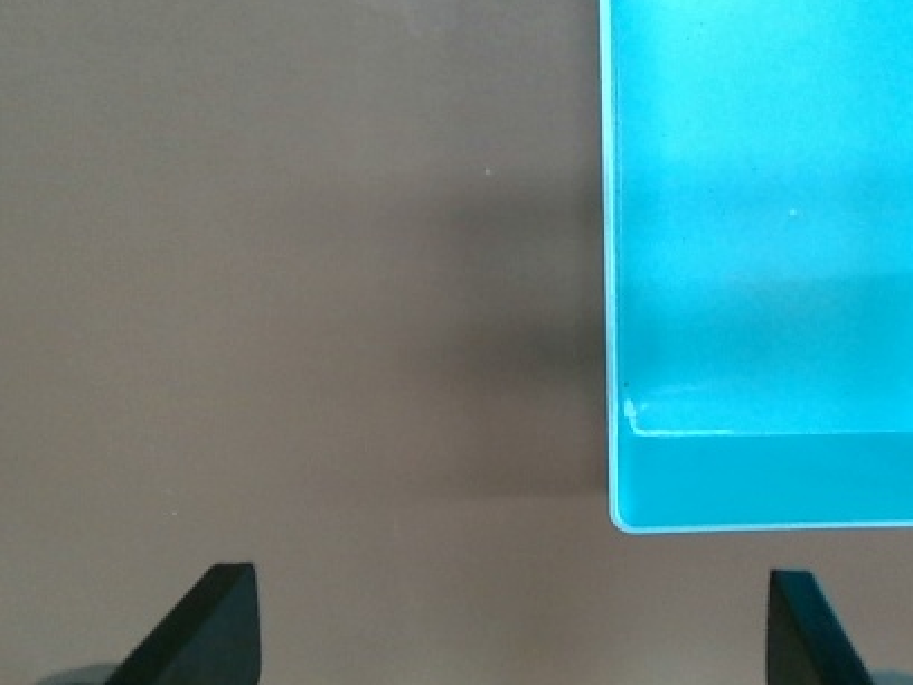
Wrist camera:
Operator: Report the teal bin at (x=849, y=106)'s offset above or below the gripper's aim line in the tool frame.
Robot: 0.120 m up
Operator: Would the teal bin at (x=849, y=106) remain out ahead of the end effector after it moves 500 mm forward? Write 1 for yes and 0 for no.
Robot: 0
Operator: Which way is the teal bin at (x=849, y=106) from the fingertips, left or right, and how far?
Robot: 0.178 m to the right
